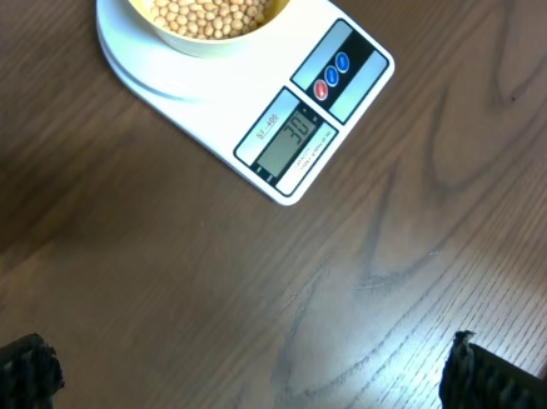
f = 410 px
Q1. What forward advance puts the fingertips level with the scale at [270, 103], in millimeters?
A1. 245

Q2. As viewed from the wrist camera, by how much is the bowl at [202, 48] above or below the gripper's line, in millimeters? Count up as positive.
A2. +58

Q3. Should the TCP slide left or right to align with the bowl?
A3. left

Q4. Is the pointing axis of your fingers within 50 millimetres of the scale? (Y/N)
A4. Y

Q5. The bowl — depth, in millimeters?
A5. 259

